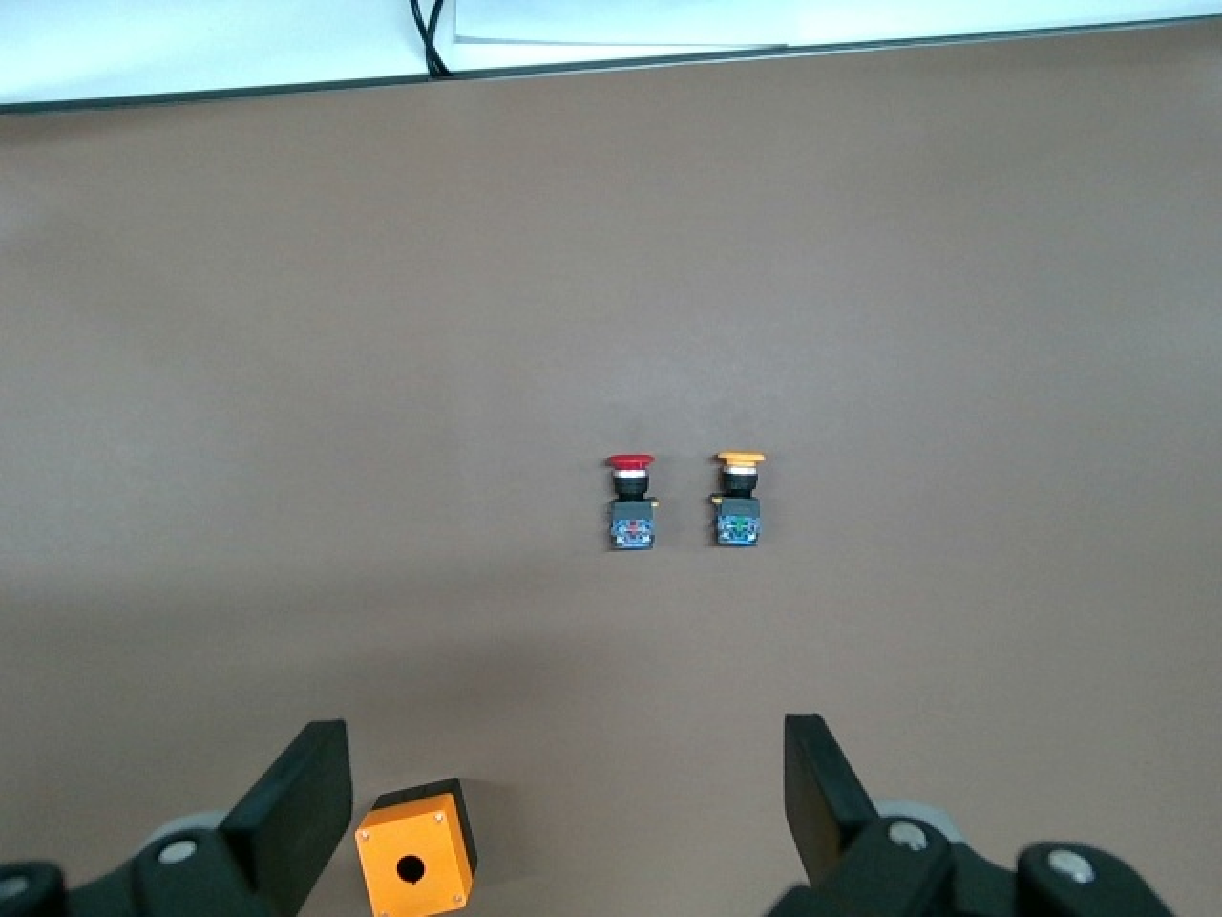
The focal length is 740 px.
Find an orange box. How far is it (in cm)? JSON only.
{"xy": [413, 839], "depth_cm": 56.5}
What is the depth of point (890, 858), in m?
0.099
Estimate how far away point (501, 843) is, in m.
0.628
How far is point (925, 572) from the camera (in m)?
0.639
